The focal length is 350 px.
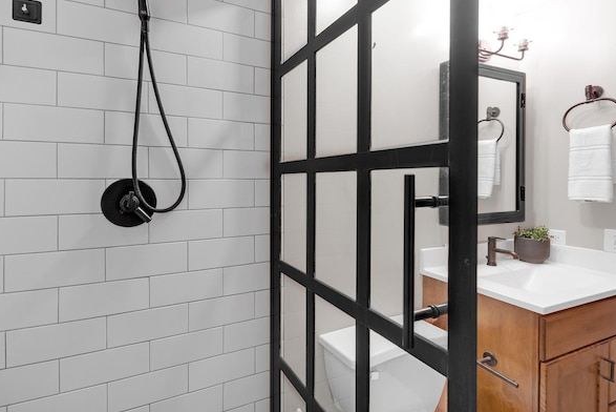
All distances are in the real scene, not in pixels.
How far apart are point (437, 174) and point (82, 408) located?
1.24 metres

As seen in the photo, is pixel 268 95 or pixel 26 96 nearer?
pixel 26 96

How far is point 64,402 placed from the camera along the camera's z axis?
106 centimetres

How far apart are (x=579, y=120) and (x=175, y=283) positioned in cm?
213

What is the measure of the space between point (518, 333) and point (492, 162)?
990mm

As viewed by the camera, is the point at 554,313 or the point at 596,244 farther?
the point at 596,244

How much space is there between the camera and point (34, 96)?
38.7 inches

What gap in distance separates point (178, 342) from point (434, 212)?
996 mm

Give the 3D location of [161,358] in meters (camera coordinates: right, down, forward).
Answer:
(-0.50, 0.52, 1.20)

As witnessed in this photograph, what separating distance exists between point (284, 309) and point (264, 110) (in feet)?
2.46

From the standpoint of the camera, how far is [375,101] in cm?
80

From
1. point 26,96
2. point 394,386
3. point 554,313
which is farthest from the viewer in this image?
point 554,313

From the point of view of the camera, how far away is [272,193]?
136 centimetres

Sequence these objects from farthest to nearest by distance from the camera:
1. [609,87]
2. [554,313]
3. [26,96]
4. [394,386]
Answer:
[609,87] > [554,313] > [26,96] > [394,386]

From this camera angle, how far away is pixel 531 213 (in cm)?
210

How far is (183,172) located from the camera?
42.6 inches

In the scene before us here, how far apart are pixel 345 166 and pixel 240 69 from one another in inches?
25.4

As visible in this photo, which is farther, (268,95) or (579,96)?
(579,96)

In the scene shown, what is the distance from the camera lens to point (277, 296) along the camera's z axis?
1.34 metres

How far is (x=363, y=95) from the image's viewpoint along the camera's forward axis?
83cm

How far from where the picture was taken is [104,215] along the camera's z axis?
1081mm

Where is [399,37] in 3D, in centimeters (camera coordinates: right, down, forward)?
(19, -36, 74)

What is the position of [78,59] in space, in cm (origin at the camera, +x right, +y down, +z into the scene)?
(-69, -44, 103)
